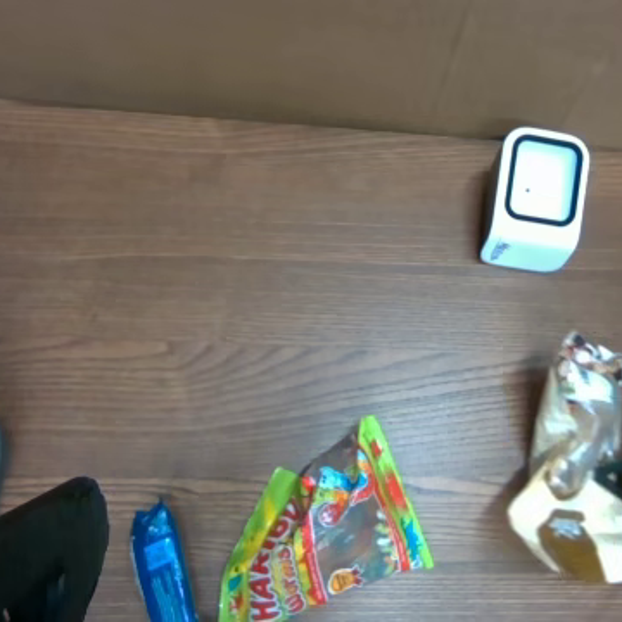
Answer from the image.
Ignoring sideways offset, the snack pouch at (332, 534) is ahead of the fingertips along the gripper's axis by 0.250 m.
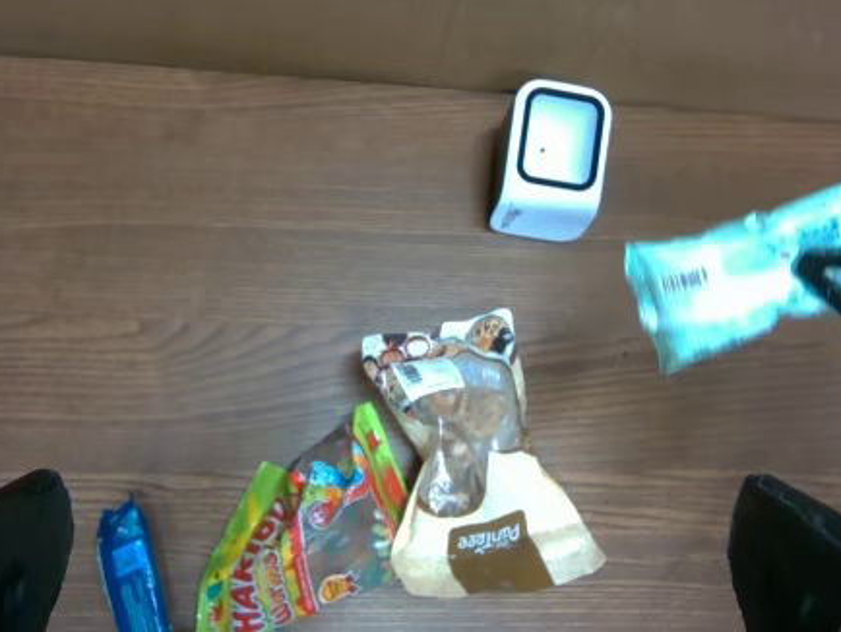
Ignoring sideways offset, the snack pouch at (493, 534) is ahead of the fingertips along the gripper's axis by 0.273 m.
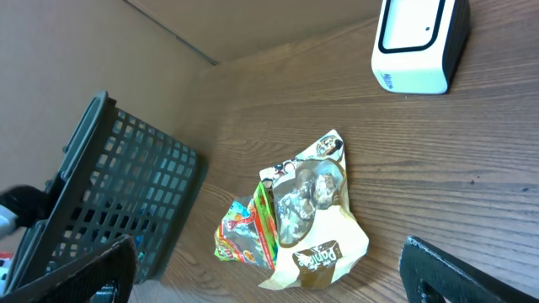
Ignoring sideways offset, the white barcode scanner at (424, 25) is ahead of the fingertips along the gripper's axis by 0.274 m.
